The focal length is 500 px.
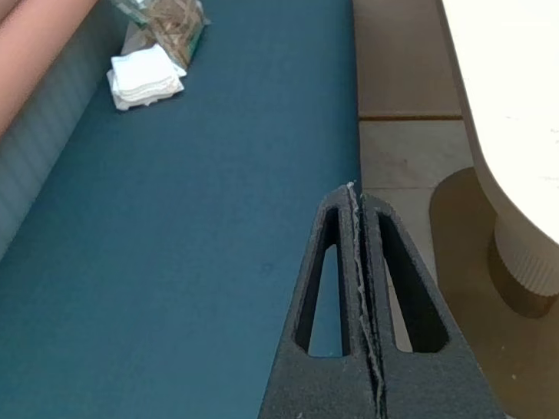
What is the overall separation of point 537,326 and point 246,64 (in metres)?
0.87

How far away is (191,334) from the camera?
654 millimetres

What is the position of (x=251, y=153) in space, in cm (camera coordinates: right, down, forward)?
(-4.8, -10.1, 89.7)

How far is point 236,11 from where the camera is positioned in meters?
1.28

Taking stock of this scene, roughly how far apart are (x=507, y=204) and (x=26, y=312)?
652 mm

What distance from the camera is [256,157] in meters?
0.89

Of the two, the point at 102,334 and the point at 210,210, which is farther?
the point at 210,210

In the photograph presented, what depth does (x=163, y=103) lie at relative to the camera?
3.383ft

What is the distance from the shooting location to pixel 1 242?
823mm

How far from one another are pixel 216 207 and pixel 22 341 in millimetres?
331

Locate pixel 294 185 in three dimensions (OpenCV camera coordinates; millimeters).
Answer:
(26, -40, 829)

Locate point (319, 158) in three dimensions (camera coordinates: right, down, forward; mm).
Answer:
(71, -89, 869)

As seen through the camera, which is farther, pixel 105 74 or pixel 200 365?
pixel 105 74

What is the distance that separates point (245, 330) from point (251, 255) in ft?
0.41

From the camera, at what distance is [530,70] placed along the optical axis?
1.444 feet

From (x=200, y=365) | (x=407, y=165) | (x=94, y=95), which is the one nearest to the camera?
(x=200, y=365)

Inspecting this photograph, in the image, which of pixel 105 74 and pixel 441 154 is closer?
pixel 105 74

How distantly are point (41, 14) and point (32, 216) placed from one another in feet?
1.07

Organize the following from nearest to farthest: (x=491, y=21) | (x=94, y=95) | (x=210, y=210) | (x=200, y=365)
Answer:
(x=491, y=21)
(x=200, y=365)
(x=210, y=210)
(x=94, y=95)

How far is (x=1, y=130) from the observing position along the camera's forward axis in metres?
0.73

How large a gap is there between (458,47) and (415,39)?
1114 mm

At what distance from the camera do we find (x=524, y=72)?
17.29 inches

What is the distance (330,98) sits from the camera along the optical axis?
99.0cm
